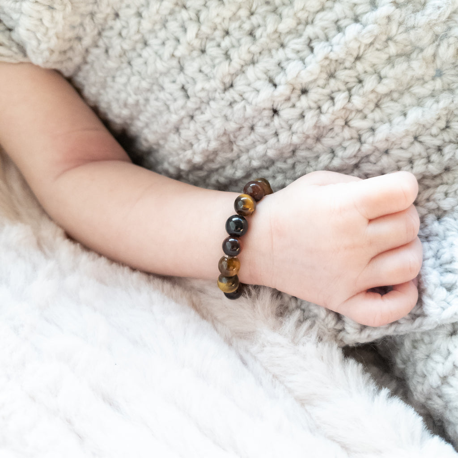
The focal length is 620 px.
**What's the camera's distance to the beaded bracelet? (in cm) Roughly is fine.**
about 23 centimetres

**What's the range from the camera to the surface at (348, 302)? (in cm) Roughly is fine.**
about 22 centimetres

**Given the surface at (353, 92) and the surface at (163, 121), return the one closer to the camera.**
the surface at (353, 92)

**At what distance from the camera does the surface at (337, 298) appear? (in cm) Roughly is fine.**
about 22 centimetres

